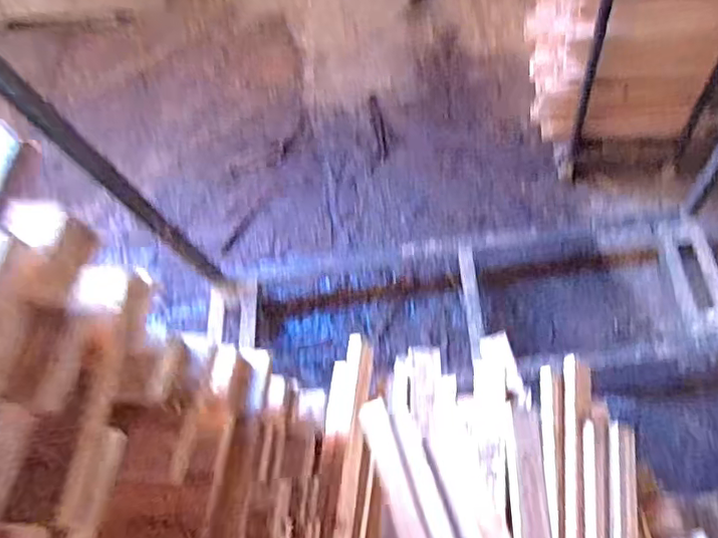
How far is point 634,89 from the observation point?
61.89 inches

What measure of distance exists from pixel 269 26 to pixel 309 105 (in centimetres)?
51.3

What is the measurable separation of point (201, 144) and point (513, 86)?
1311 millimetres

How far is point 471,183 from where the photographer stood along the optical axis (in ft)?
6.961

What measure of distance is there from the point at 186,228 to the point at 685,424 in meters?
1.798

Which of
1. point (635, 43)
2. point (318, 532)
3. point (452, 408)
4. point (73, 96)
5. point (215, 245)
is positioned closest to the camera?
point (318, 532)

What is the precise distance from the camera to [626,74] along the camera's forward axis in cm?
154.3

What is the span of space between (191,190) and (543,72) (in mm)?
1379

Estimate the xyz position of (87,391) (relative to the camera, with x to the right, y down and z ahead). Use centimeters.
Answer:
(-15.7, 7.0, 38.9)

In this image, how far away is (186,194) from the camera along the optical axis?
2.282 m

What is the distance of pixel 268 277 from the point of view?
6.910 ft

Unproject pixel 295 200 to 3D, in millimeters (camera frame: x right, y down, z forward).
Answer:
(-224, -272, 2224)

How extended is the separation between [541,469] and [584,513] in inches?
3.39

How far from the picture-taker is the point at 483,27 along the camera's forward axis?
2386 mm

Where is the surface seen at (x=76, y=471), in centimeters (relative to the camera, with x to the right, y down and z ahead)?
(-15.8, 11.3, 38.5)

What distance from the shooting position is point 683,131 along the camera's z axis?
5.519 ft

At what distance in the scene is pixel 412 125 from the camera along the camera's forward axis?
7.448 feet

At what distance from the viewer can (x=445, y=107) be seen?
2252 mm

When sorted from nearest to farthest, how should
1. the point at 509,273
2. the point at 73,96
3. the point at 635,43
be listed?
the point at 635,43, the point at 509,273, the point at 73,96

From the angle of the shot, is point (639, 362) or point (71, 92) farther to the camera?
point (71, 92)

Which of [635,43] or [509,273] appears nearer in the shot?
[635,43]

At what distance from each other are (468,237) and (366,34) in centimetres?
119.8

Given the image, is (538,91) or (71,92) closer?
(538,91)
